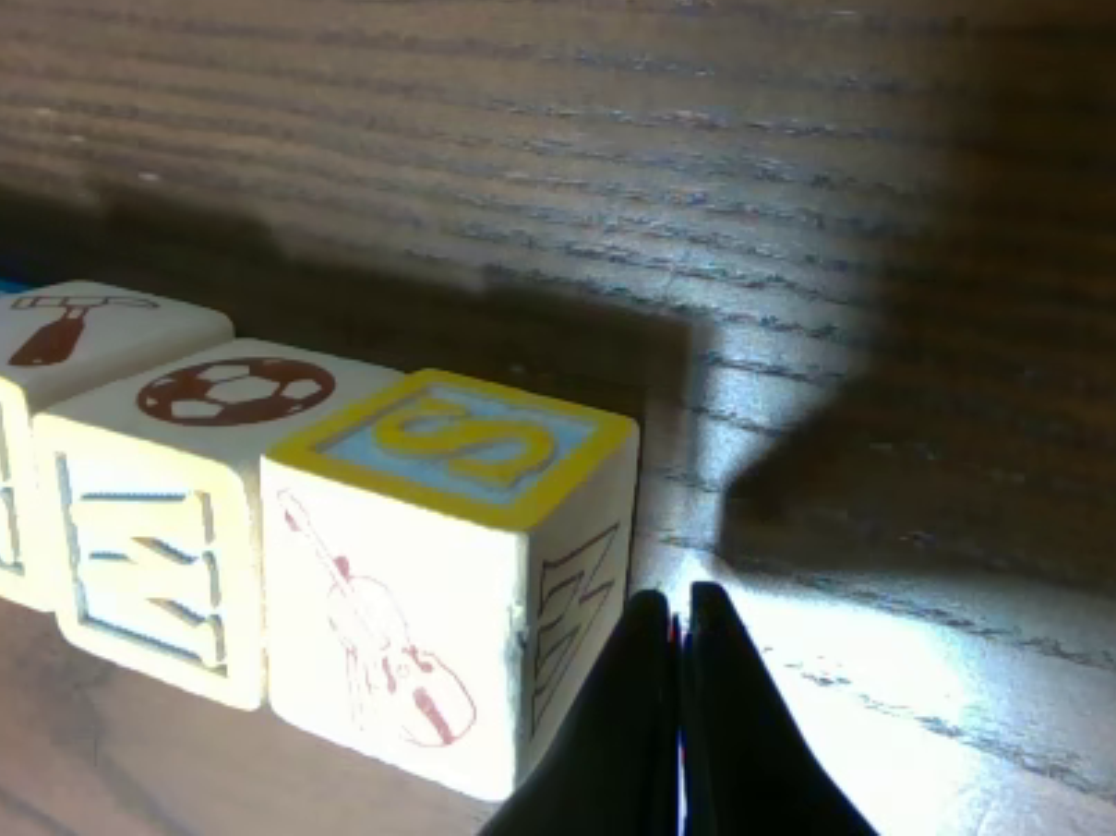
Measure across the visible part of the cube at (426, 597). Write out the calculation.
Physical size: about 4.0 cm
Edges: (386, 759), (480, 383)
Size in pixels = sqrt((480 - 386)^2 + (759 - 383)^2) = 388 px
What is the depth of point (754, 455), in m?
0.10
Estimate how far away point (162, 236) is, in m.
0.12
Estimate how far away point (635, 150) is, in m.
0.10
